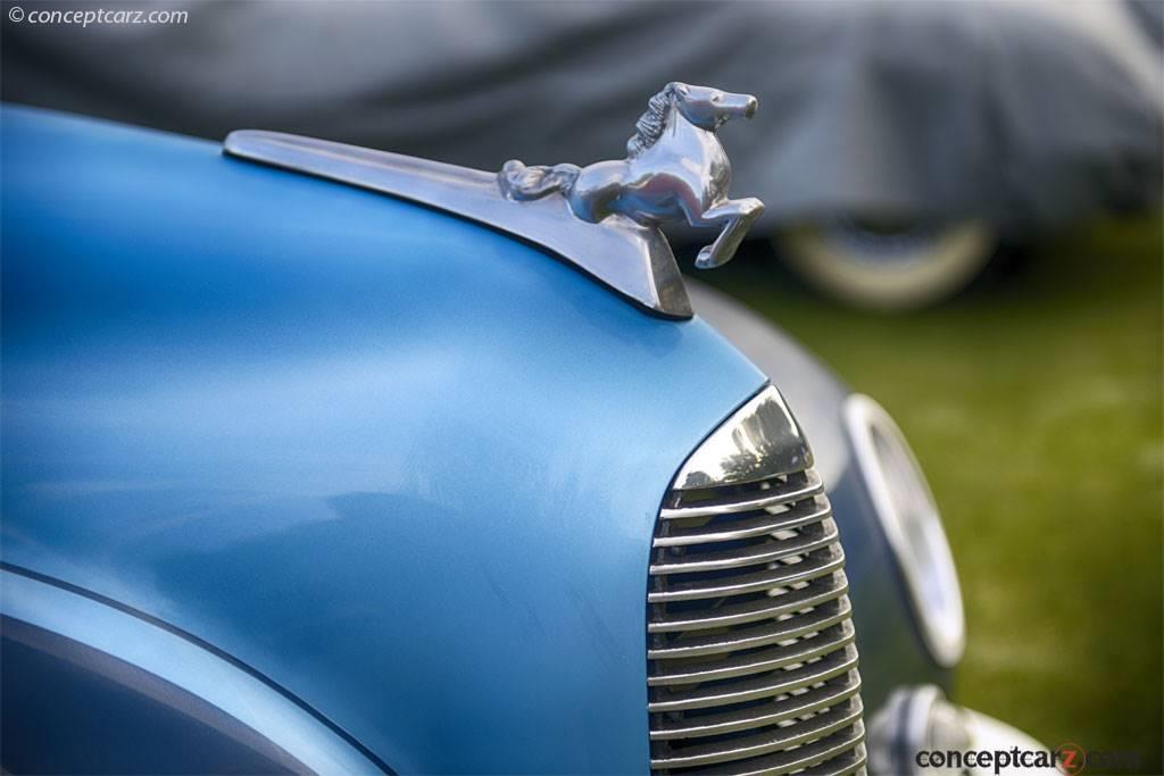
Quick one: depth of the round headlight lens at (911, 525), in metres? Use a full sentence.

From where the picture was taken, the round headlight lens at (911, 525) is about 1.540 metres away.

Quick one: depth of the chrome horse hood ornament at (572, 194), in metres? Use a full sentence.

From where the picture was taken, the chrome horse hood ornament at (572, 194) is about 1.179 metres away.

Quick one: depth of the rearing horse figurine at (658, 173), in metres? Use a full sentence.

From where the picture was taken, the rearing horse figurine at (658, 173) is about 1.149 metres away.

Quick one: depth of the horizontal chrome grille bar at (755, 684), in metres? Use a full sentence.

From where the picture was taken, the horizontal chrome grille bar at (755, 684) is about 1.134 metres away.

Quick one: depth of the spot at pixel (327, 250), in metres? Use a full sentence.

From where the picture was taken, the spot at pixel (327, 250) is about 1.206 metres away.

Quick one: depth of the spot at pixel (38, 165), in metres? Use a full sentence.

From where the picture was taken, the spot at pixel (38, 165) is about 1.287 metres away.

